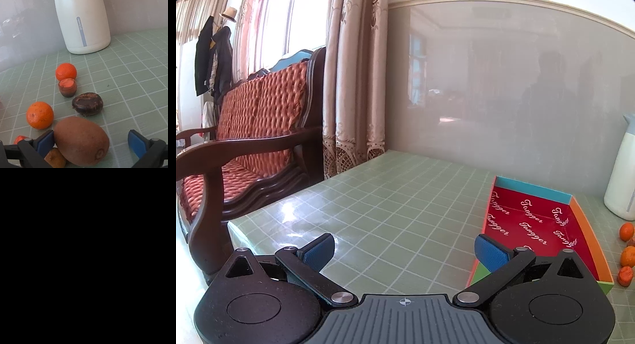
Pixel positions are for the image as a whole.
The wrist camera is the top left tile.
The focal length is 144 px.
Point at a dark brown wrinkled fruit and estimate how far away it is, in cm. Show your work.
Position in the image: (87, 104)
Opposite edges: (73, 108), (102, 100)
Apparent size = sqrt((102 - 73)^2 + (108 - 100)^2) = 30 px
Physical size ≈ 3.9 cm
Depth = focal length * physical size / apparent size = 144 * 3.9 / 30 = 18.7 cm
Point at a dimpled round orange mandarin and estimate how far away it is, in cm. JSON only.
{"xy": [40, 115], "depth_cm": 17.5}
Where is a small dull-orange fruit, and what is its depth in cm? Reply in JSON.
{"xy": [55, 158], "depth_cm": 13.1}
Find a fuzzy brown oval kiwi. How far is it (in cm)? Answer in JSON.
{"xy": [82, 141], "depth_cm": 11.8}
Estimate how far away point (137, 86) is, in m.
0.223
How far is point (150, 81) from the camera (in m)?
0.224
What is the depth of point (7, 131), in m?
0.206
